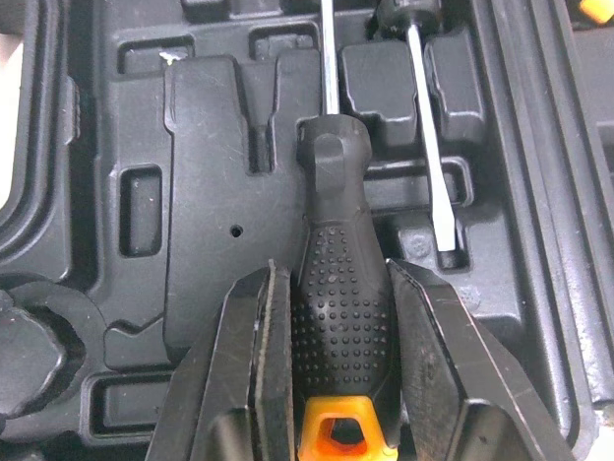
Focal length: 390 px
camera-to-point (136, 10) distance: 5.2 in
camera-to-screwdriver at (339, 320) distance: 3.1 in
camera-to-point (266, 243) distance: 4.2 in
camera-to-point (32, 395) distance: 4.2 in
